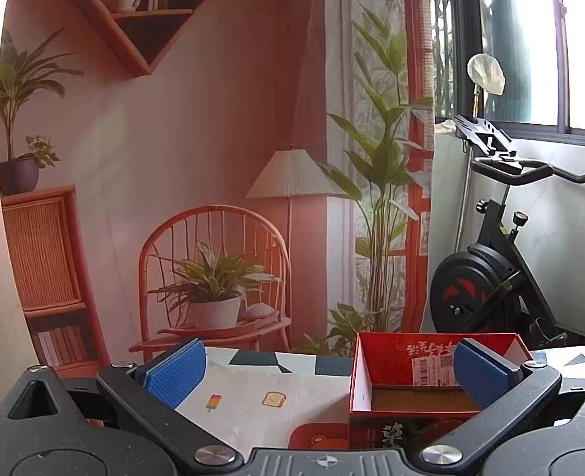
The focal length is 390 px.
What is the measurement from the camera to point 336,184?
1073 mm

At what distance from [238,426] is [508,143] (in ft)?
4.299

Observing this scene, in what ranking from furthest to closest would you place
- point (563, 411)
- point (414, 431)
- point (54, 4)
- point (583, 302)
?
point (583, 302)
point (54, 4)
point (414, 431)
point (563, 411)

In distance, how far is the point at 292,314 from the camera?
112.4cm

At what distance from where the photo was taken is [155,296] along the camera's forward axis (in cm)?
95.3

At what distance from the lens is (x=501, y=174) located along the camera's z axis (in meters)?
0.987

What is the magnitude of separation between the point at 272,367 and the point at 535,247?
1232 millimetres

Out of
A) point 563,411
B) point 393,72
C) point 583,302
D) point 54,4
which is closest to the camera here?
point 563,411

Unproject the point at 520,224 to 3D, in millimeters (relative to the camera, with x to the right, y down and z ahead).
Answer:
(782, -52, 1164)

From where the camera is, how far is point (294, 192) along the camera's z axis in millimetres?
1033

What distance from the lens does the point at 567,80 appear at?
1.233m

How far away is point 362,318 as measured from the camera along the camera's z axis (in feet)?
3.976

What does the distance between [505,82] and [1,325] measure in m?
2.287

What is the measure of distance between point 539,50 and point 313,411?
175.6cm

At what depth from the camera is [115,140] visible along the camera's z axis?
2.717ft

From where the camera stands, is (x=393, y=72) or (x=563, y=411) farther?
(x=393, y=72)

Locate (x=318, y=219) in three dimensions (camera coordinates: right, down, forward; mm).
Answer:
(72, -52, 1078)

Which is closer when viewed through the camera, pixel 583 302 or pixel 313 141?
pixel 313 141

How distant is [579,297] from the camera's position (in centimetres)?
117.3

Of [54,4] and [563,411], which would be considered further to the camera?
[54,4]

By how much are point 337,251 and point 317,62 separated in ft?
1.782

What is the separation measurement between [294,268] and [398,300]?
404mm

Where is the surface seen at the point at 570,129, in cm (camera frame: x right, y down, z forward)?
(116.8, -47.8, 128.1)
